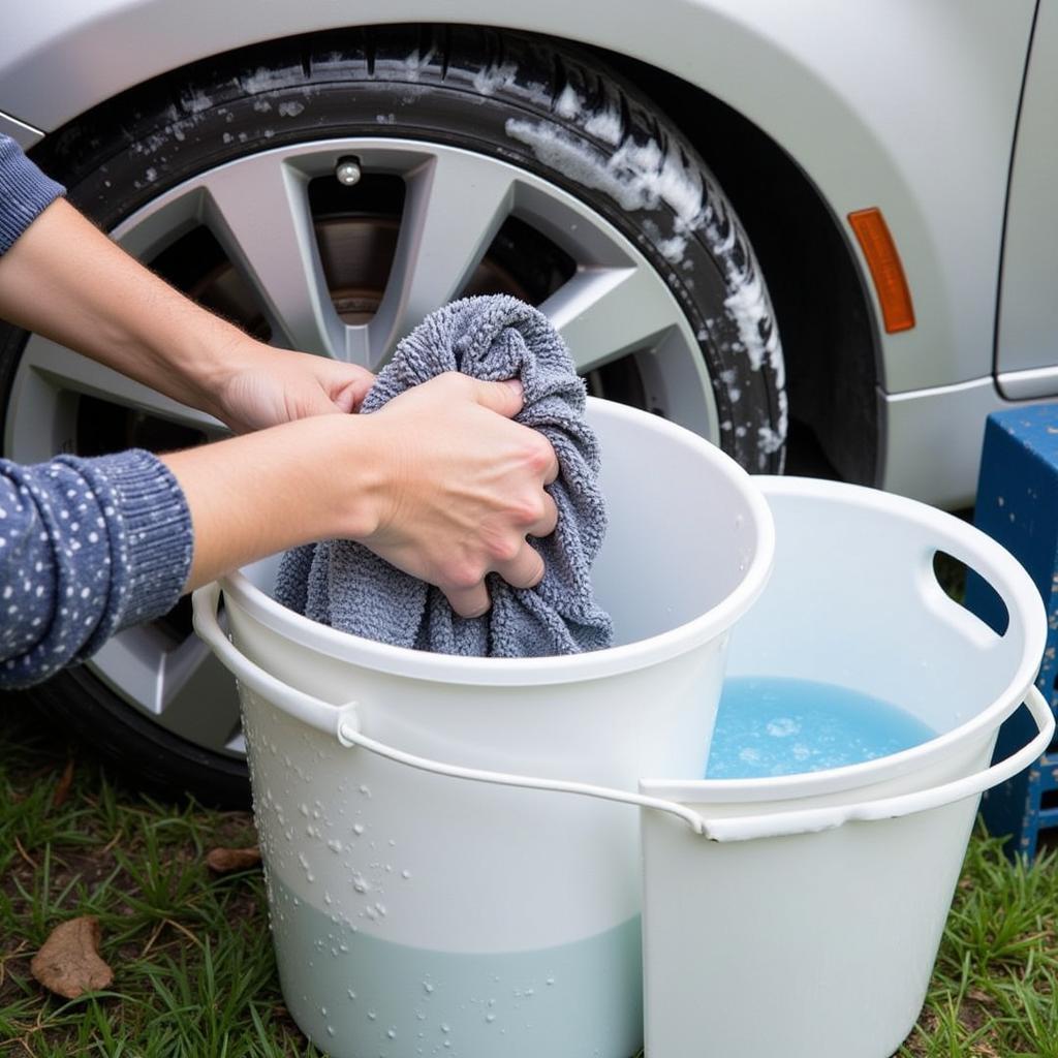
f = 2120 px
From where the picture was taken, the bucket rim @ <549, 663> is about 1.21m away.
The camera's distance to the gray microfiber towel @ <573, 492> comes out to 1.38m.
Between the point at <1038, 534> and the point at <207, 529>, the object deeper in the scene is the point at <1038, 534>.
